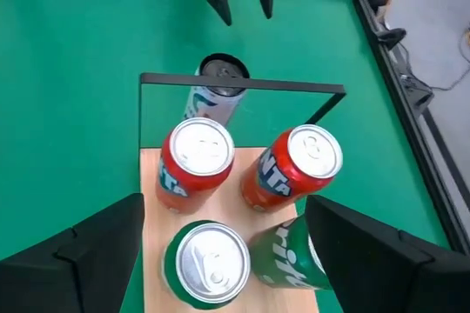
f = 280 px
Which of the silver-topped can seen at (212, 101) or the green can seen at (205, 261) is nearest the gripper's fingertips? Format: JSON Answer: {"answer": "green can"}
what's the side-to-side gap from the fingers to the red-sided can seen at (296, 166)
(Unit: centimeters) Format: JSON Use signs: + is left. Answer: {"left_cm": -7.3}
